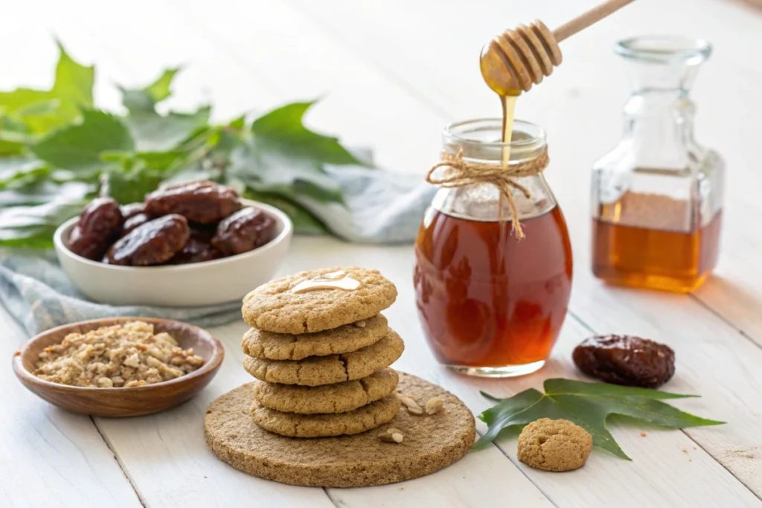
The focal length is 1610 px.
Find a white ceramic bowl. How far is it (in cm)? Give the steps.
Location: (177, 277)
Edges: (71, 280), (282, 261)
Span in the image = sqrt((282 - 71)^2 + (280 - 261)^2) = 212 px
Actual span: about 10.7 cm
Distance = focal length * actual span / span in the image = 1610 * 10.7 / 212 = 81.3 cm
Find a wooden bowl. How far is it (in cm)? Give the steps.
Location: (121, 395)
Edges: (18, 377), (219, 367)
Span in the image = sqrt((219 - 18)^2 + (377 - 367)^2) = 201 px
Actual span: about 9.1 cm
Distance = focal length * actual span / span in the image = 1610 * 9.1 / 201 = 72.9 cm
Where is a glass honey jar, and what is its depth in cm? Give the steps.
Location: (489, 258)
Edges: (491, 375), (496, 119)
Span in the image = sqrt((496 - 491)^2 + (375 - 119)^2) = 256 px
Actual span: about 11.9 cm
Distance = focal length * actual span / span in the image = 1610 * 11.9 / 256 = 74.8 cm
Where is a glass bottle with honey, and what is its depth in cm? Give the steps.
Location: (658, 176)
Edges: (654, 288), (663, 36)
Span in the image = sqrt((663 - 654)^2 + (288 - 36)^2) = 252 px
Actual span: about 13.3 cm
Distance = focal length * actual span / span in the image = 1610 * 13.3 / 252 = 85.0 cm
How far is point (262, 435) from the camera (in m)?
0.708
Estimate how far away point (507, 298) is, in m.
0.746
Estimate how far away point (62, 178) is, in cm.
96.7
